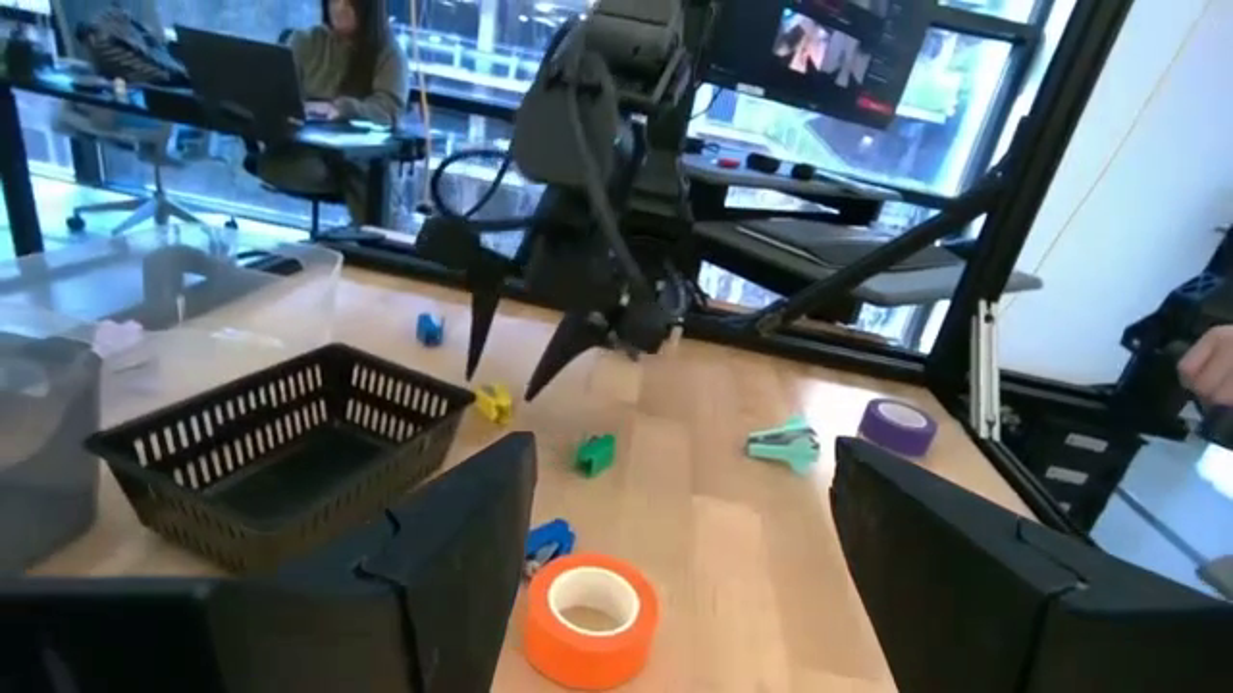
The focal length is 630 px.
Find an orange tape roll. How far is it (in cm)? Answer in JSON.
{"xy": [592, 605], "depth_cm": 31.8}
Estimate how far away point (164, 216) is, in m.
3.056
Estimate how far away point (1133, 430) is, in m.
0.707
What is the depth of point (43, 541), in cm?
27.9
